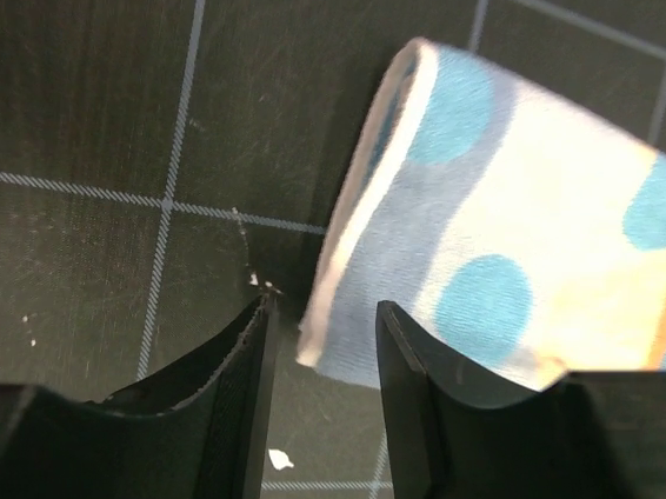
Roughly how far is the point at 77,150 from the point at 532,487 in the actual scene? In cm, please. Number only. 15.9
In terms of distance to the camera, which is greater: the point at 286,220 or the point at 532,487? point at 286,220
Which is further off, the point at 639,11 or the point at 144,162? point at 639,11
Identify whichever of the point at 77,150 and the point at 434,315 lies farther from the camera. point at 434,315
Please tell me the depth of the point at 318,14 as seen from the camera. In cm, please. Number only. 16.7
How far from the point at 639,11 is the point at 318,14? In cm, please. Number only. 14.8
Now find how far the point at 144,162 is from the point at 434,315. In cm, please. Number only. 11.9
